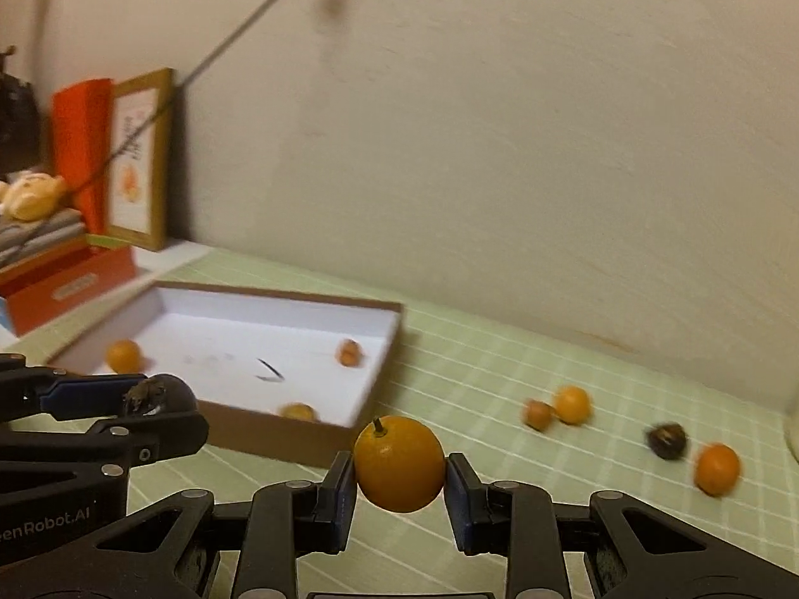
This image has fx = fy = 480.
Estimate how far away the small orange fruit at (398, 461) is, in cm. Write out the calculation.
True span: about 2.8 cm
Edge pixels: (391, 415), (407, 511)
Span in pixels = sqrt((407 - 391)^2 + (511 - 415)^2) = 97 px
Distance from the camera = focal length * true span / span in pixels = 480 * 2.8 / 97 = 13.9 cm
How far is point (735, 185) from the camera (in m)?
0.376
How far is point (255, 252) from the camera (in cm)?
77.7
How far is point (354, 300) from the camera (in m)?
0.512
